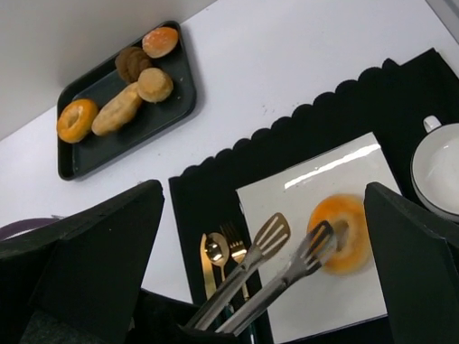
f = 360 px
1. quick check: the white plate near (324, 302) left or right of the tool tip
right
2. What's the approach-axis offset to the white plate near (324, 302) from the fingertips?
1.9 inches
